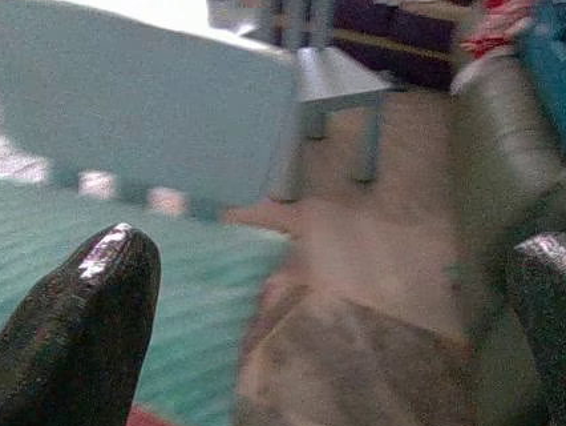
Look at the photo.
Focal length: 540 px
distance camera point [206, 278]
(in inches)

22.0 inches

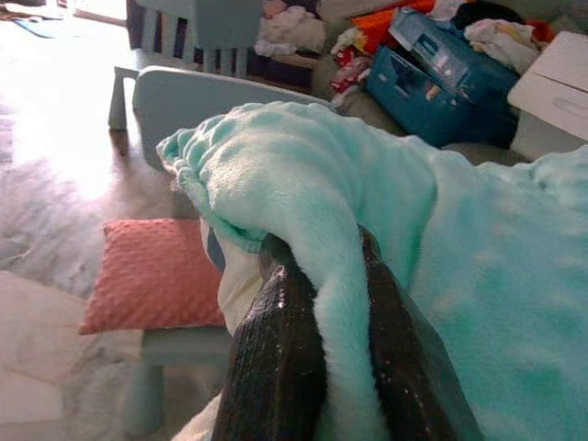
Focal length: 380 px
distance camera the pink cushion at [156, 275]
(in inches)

25.5 inches

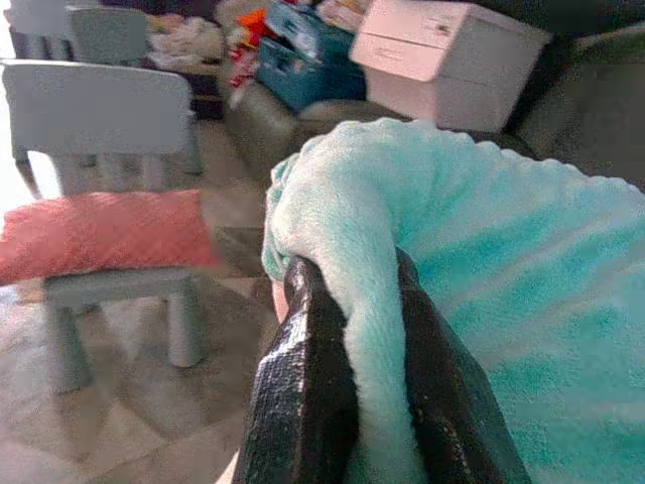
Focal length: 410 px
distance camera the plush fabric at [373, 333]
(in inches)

2.4 inches

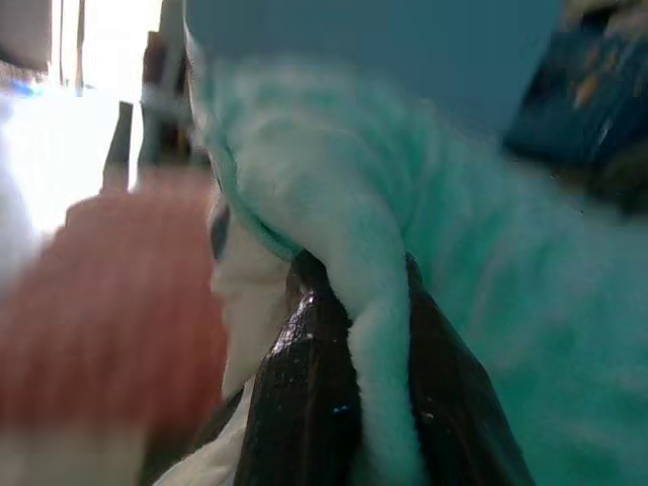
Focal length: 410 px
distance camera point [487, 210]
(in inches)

4.8 inches

